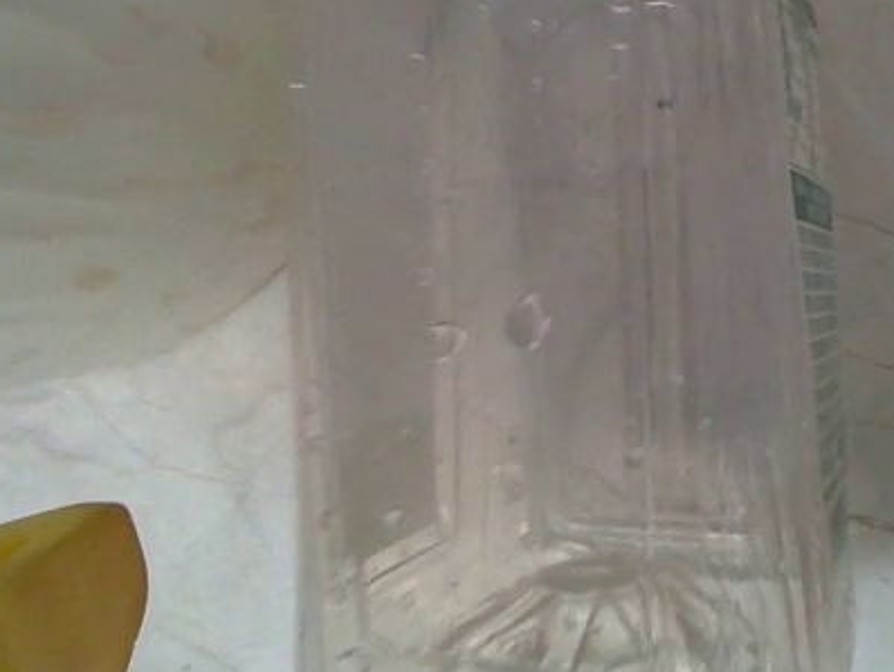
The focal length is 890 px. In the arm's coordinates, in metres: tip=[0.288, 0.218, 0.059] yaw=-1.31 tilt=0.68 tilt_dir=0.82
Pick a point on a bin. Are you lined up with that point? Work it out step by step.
Bin: at (32, 124)
Where the gripper would land, going straight down: (671, 474)
Error right in the image ≈ -0.052 m
Error up in the image ≈ 0.046 m
Image right, in the arm's axes = (cos(yaw), sin(yaw)) = (cos(-1.31), sin(-1.31)) = (0.258, -0.966)
Image up, in the arm's axes = (-sin(yaw), cos(yaw)) = (0.966, 0.258)
Move = error right × image right + error up × image up = -0.052 × (0.258, -0.966) + 0.046 × (0.966, 0.258) = (0.031, 0.062) m
Target = tip + move = (0.288, 0.218) + (0.031, 0.062) = (0.319, 0.280) m
Length of the move = √(0.031² + 0.062²) = 0.069 m
Lined up (within 0.02 m)? 0.069 ≥ 0.02, so no
